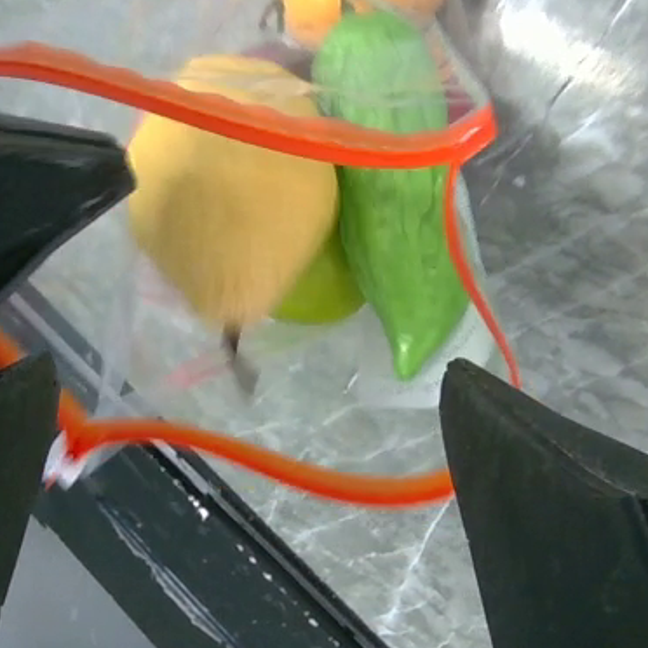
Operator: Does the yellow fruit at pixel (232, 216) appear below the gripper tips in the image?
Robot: no
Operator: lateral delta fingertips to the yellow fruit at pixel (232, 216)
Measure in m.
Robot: left by 0.006m
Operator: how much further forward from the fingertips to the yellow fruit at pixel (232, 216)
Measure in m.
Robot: 0.068m
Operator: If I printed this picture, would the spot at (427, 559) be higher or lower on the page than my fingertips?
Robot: lower
